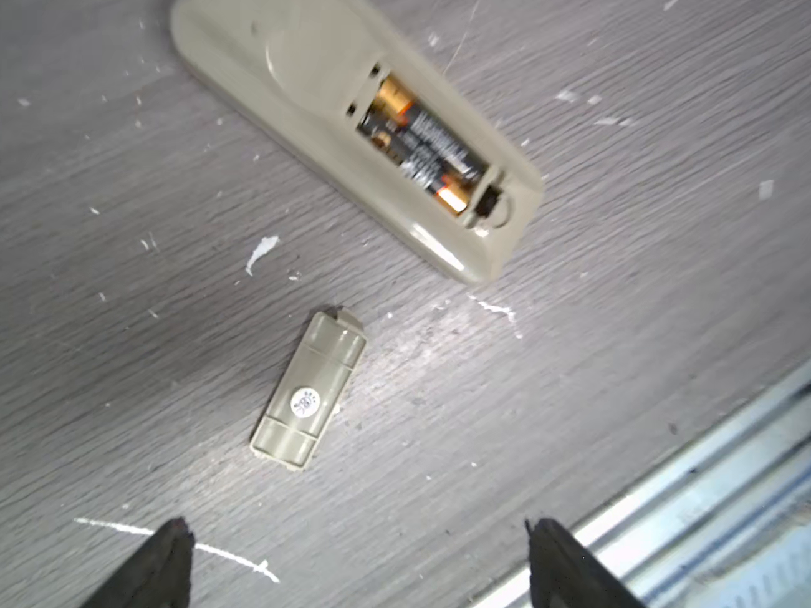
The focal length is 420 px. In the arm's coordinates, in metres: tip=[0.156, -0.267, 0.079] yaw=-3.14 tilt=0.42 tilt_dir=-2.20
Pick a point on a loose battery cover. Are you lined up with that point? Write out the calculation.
Loose battery cover: pixel (308, 390)
Going straight down, the gripper lands at: (304, 424)
Error right in the picture ≈ 0.002 m
Error up in the picture ≈ 0.013 m
Picture right, in the arm's axes = (cos(yaw), sin(yaw)) = (cos(-3.14), sin(-3.14)) = (-1.000, -0.002)
Picture up, in the arm's axes = (-sin(yaw), cos(yaw)) = (0.002, -1.000)
Move = error right × picture right + error up × picture up = 0.002 × (-1.000, -0.002) + 0.013 × (0.002, -1.000) = (-0.002, -0.013) m
Goal = tip + move = (0.156, -0.267) + (-0.002, -0.013) = (0.154, -0.280) m
Distance to move = √((-0.002)² + (-0.013)²) = 0.013 m
Lined up (within 0.02 m)? 0.013 < 0.02, so yes
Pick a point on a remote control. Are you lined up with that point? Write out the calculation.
Remote control: pixel (300, 53)
Going straight down, the gripper lands at: (304, 424)
Error right in the picture ≈ -0.003 m
Error up in the picture ≈ 0.116 m
Picture right, in the arm's axes = (cos(yaw), sin(yaw)) = (cos(-3.14), sin(-3.14)) = (-1.000, -0.002)
Picture up, in the arm's axes = (-sin(yaw), cos(yaw)) = (0.002, -1.000)
Move = error right × picture right + error up × picture up = -0.003 × (-1.000, -0.002) + 0.116 × (0.002, -1.000) = (0.003, -0.116) m
Goal = tip + move = (0.156, -0.267) + (0.003, -0.116) = (0.159, -0.383) m
Distance to move = √(0.003² + (-0.116)²) = 0.116 m
Lined up (within 0.02 m)? 0.116 ≥ 0.02, so no
